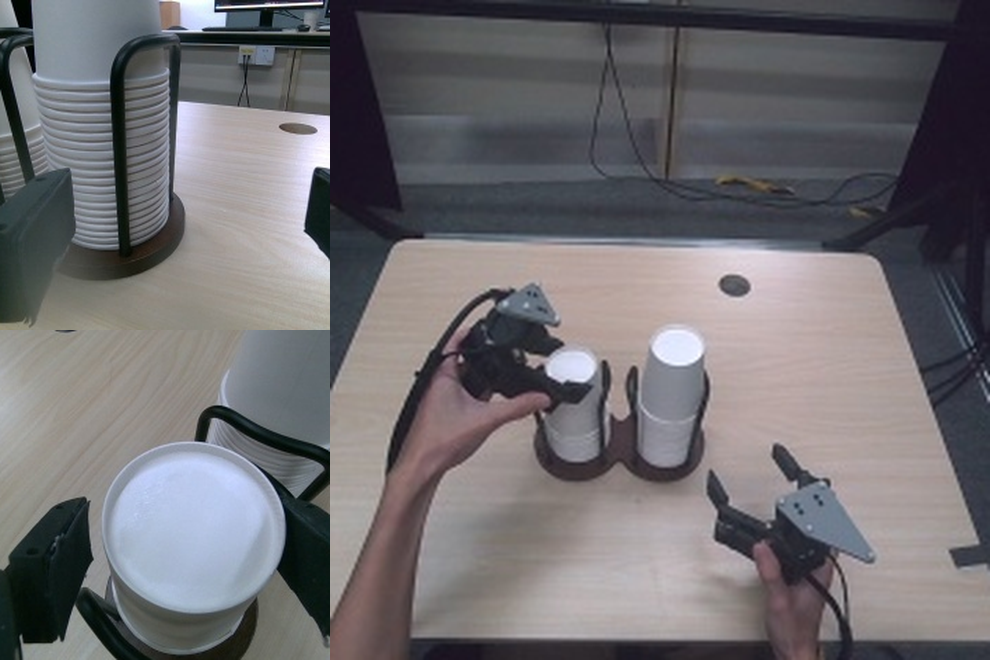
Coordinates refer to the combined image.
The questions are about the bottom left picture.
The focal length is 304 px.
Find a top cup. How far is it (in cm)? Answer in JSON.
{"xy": [195, 546], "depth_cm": 7.8}
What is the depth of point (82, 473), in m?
0.276
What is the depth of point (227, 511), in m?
0.081
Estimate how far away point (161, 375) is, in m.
0.328
